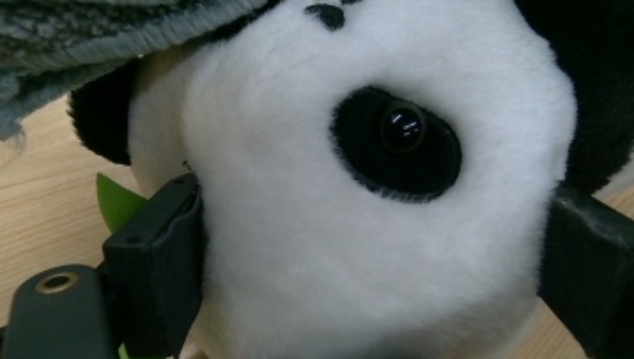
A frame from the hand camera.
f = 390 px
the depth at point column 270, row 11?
The camera is 3.1 in from point column 270, row 11.
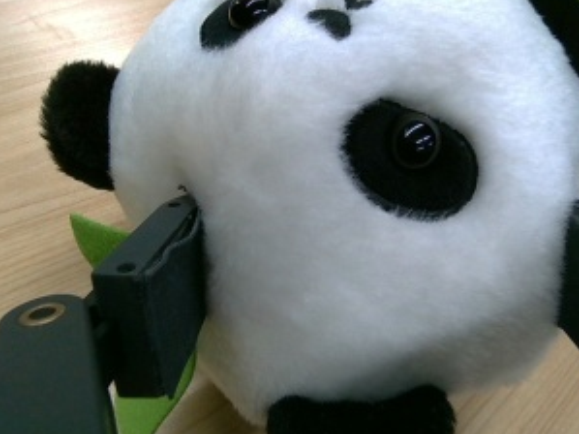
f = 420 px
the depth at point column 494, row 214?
The camera is 2.8 in from point column 494, row 214.
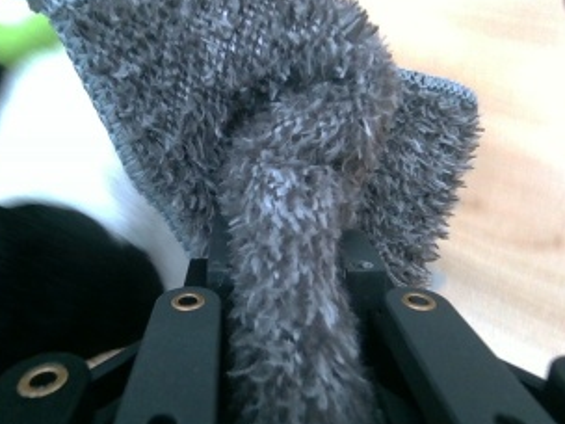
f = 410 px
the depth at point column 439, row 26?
The camera is 9.9 in from point column 439, row 26.
